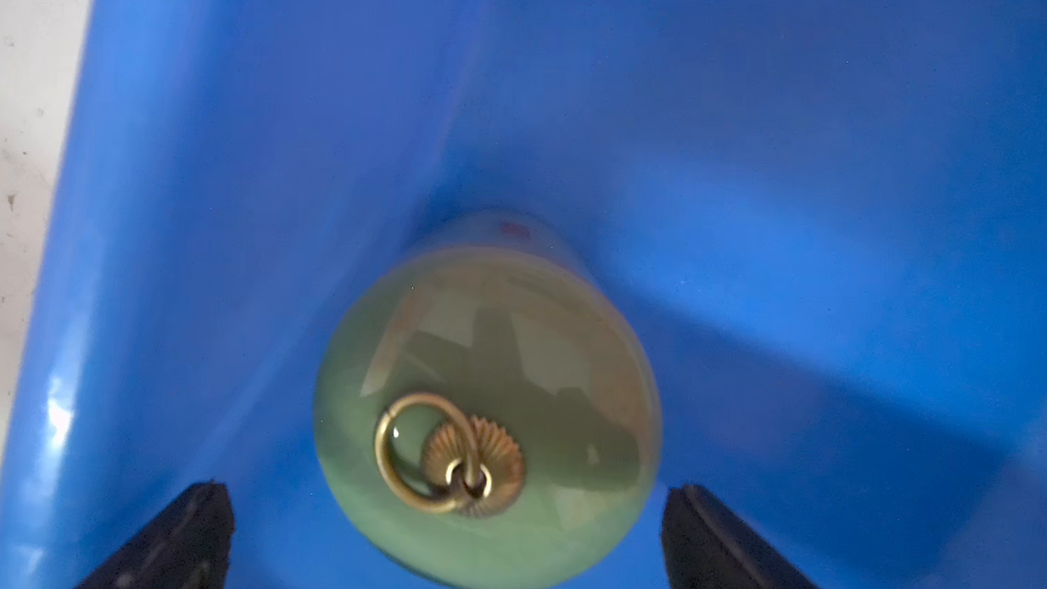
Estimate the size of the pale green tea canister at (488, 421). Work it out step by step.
Actual size: about 7.9 cm
Edges: (374, 285), (603, 558)
Apparent size = sqrt((603 - 374)^2 + (558 - 285)^2) = 356 px
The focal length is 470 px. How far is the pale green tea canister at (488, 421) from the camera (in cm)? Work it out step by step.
Depth = focal length * actual size / apparent size = 470 * 7.9 / 356 = 10.4 cm
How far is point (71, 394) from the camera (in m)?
0.079
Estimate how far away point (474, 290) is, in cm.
9.7
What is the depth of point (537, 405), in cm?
9.8
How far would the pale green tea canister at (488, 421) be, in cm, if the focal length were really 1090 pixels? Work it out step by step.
Depth = focal length * actual size / apparent size = 1090 * 7.9 / 356 = 24.2 cm
